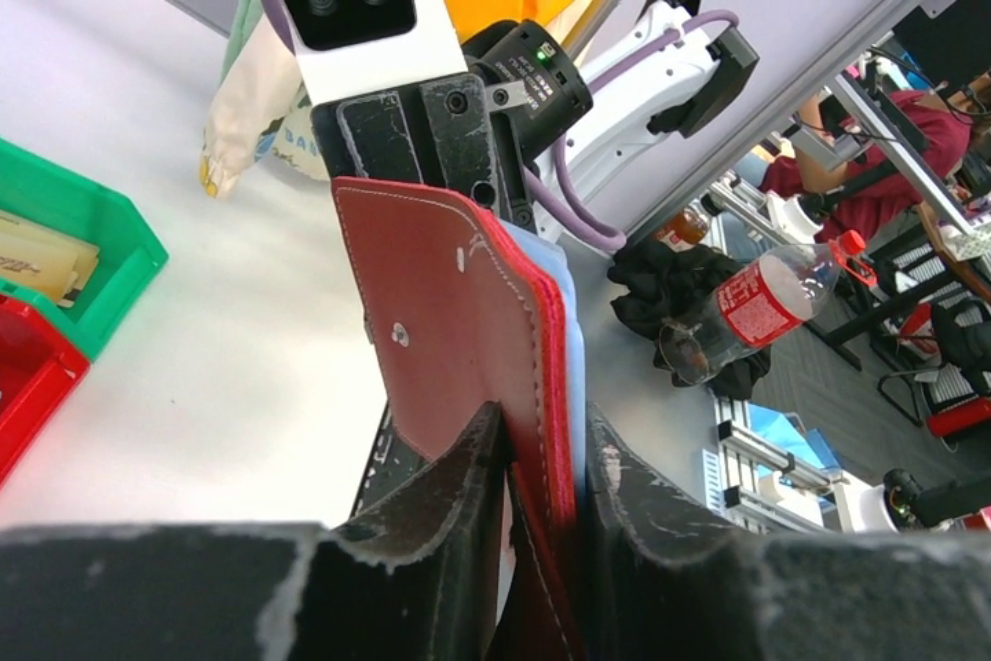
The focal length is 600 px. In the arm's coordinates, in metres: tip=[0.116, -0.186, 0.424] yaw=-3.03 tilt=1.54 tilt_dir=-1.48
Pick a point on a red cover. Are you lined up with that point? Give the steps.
Red cover: pixel (463, 303)
Where the gripper would land if it went straight down: (227, 652)
Offset right in the picture ≈ -0.028 m, after correcting for the viewing angle (in raw pixels, the point is right of the landing spot)
Offset up in the picture ≈ 0.014 m
Picture right, in the arm's axes = (cos(yaw), sin(yaw)) = (cos(-3.03), sin(-3.03)) = (-0.994, -0.111)
Picture up, in the arm's axes = (-sin(yaw), cos(yaw)) = (0.111, -0.994)
Move = offset right × picture right + offset up × picture up = -0.028 × (-0.994, -0.111) + 0.014 × (0.111, -0.994) = (0.029, -0.011) m
New position = tip + move = (0.116, -0.186) + (0.029, -0.011) = (0.145, -0.197) m
Distance to move = √(0.029² + (-0.011)²) = 0.031 m
Lined up (within 0.02 m)? 0.031 ≥ 0.02, so no
